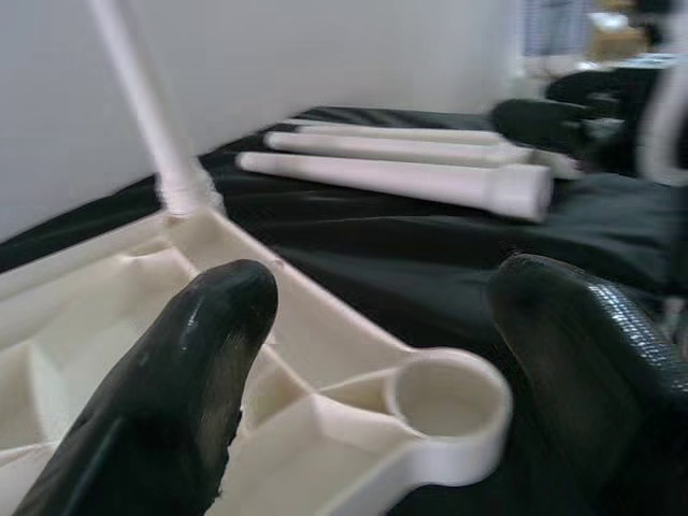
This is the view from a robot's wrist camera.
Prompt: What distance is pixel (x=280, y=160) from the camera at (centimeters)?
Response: 54.5 cm

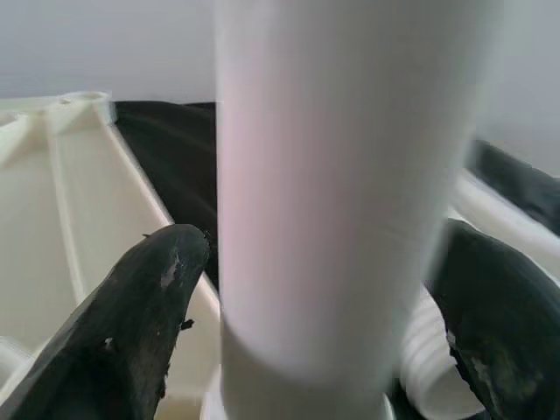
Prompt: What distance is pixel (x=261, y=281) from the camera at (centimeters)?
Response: 6.7 cm

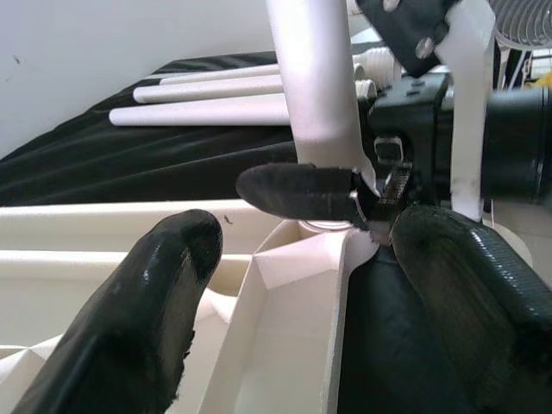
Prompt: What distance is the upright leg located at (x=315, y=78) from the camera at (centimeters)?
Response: 17.2 cm

